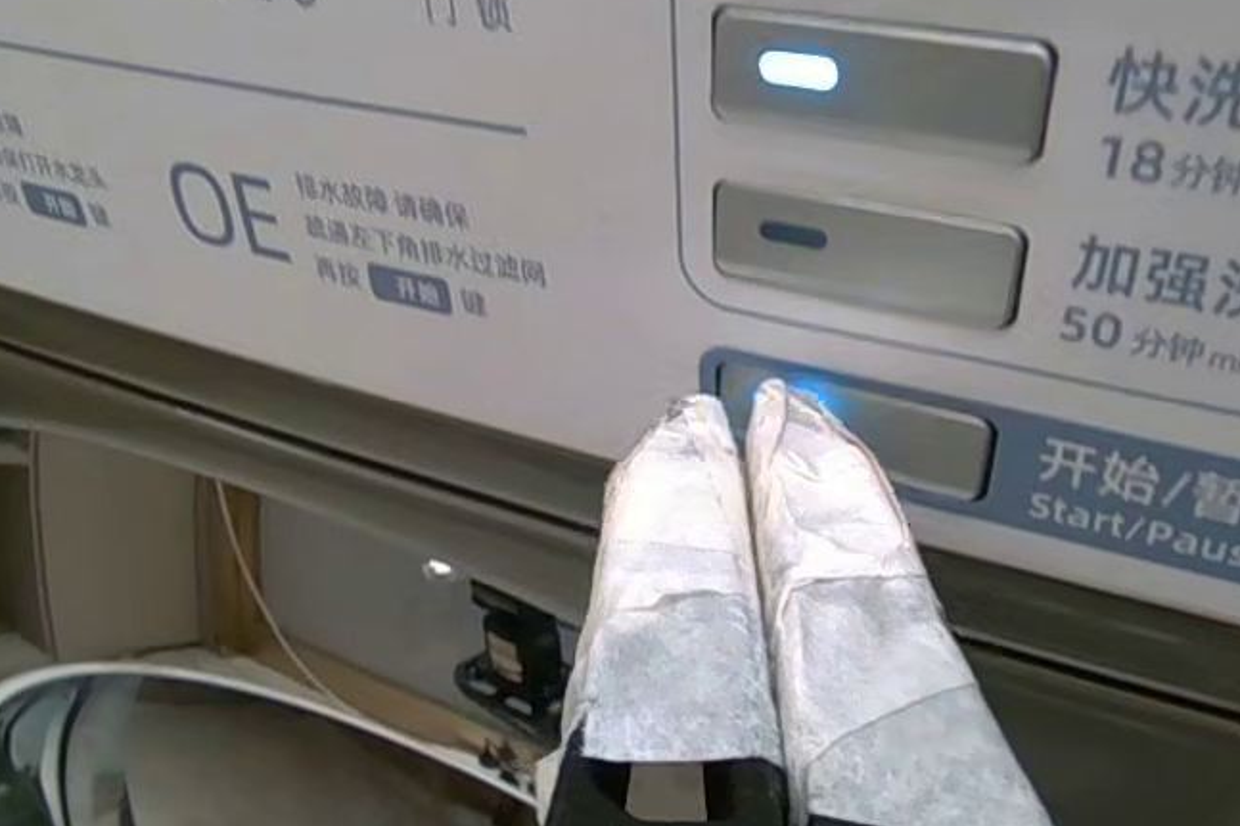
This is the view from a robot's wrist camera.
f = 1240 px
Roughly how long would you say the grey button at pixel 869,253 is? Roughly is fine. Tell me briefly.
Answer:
Estimated 3 centimeters.
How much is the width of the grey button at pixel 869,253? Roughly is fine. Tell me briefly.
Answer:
Roughly 1 centimeter.
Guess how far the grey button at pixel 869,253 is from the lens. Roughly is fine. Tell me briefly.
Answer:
Maybe 12 centimeters.
